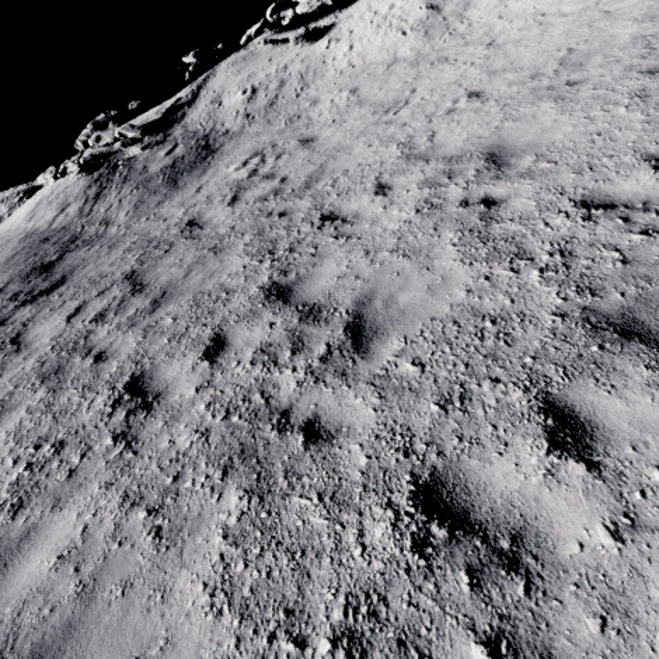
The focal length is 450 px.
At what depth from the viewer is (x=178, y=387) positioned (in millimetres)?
5242

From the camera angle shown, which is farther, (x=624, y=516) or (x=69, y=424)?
(x=69, y=424)

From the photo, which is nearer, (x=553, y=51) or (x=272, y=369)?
(x=272, y=369)

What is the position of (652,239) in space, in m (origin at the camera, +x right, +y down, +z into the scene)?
(3.19, -0.88, 4.24)

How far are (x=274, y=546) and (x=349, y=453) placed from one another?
0.88 meters

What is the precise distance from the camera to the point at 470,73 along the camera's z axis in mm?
11316

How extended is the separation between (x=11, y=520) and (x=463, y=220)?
600 centimetres

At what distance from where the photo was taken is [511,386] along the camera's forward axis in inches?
136

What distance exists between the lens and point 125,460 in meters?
4.50

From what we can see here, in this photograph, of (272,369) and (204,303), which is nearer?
(272,369)

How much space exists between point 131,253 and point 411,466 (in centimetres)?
905

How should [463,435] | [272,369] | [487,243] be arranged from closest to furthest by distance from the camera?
[463,435] → [272,369] → [487,243]

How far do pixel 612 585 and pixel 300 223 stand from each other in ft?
23.2

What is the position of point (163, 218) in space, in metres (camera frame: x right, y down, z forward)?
(-4.03, -2.69, 11.77)

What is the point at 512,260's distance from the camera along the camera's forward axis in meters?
4.85

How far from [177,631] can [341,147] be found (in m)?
10.2

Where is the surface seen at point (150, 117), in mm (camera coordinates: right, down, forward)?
(-7649, -9131, 21188)

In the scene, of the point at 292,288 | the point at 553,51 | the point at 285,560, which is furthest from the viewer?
the point at 553,51

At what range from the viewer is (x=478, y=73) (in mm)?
11049

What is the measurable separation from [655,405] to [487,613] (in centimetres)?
182

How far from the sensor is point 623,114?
653 centimetres

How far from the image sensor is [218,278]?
7.51 meters

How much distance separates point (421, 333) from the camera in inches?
174
